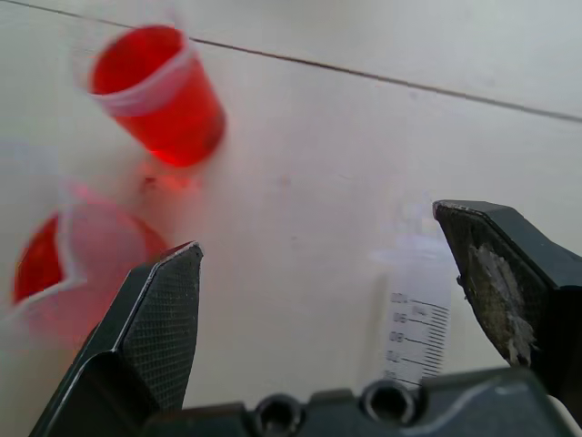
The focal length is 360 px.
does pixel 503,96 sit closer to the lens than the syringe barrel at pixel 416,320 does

no

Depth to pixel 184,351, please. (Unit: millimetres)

80

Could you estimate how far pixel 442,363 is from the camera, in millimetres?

180

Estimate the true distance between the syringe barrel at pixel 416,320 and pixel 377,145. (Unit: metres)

0.106

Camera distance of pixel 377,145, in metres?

0.224

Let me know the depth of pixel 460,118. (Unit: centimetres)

22.7

